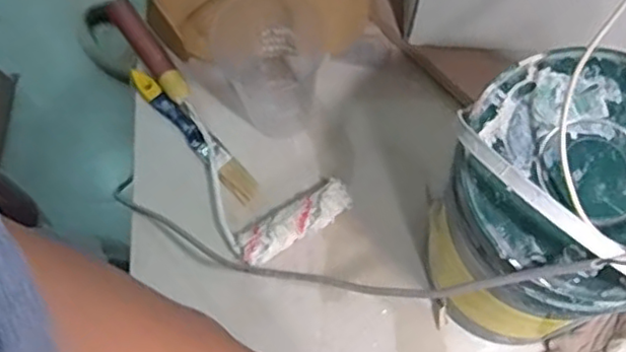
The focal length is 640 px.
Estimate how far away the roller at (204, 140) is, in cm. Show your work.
Edges: (121, 0), (278, 254)
Actual size ≈ 29.1 cm
Apparent size = sqrt((278 - 121)^2 + (254 - 0)^2) = 299 px
Depth = focal length * actual size / apparent size = 640 * 29.1 / 299 = 62.3 cm
